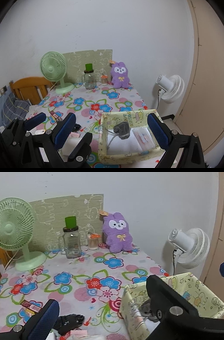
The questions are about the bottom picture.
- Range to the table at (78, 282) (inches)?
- 17.4 in
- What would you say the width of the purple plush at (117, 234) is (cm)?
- 11.8 cm
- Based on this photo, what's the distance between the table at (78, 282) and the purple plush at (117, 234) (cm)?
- 31.5 cm
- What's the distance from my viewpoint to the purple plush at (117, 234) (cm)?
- 63.2 cm
